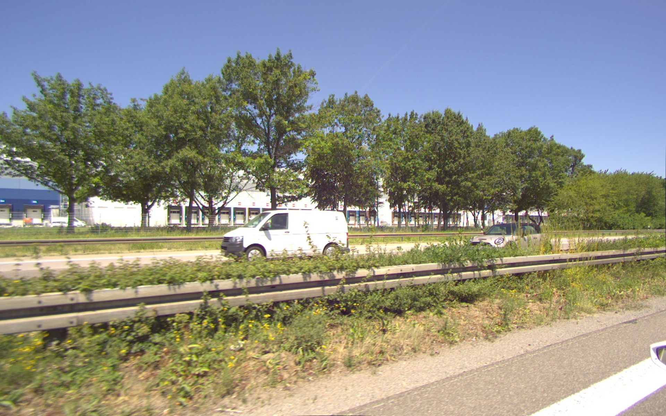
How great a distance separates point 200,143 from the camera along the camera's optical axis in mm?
32655

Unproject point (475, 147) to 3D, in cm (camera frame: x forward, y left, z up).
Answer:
(5079, -2072, 896)

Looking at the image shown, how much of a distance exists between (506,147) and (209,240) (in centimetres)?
5434

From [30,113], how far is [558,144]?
78.7 meters

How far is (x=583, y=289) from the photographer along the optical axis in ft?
20.1

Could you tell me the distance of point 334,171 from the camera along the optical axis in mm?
48123

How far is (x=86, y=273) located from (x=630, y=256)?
14.1 m

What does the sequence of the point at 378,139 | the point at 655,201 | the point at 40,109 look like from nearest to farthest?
the point at 40,109 → the point at 378,139 → the point at 655,201

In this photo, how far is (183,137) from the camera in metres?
32.4

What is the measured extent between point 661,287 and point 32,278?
14.3 meters

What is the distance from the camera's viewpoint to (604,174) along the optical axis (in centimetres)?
6323

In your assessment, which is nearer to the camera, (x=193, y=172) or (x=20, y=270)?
(x=20, y=270)

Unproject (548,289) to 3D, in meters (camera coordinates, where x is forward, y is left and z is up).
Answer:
(6.20, -3.87, -1.38)

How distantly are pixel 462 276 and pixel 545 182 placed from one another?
65306mm

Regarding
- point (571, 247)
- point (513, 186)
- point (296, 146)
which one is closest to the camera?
point (571, 247)

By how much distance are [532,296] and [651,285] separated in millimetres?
3384

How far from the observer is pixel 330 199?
52.0 meters

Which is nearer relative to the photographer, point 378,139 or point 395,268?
point 395,268

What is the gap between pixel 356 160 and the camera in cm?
4949

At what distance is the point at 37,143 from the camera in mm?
26018

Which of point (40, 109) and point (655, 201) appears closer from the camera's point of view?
point (40, 109)

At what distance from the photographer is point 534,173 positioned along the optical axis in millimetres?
58356

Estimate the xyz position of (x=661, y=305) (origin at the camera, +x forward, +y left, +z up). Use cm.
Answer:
(555, -530, -149)
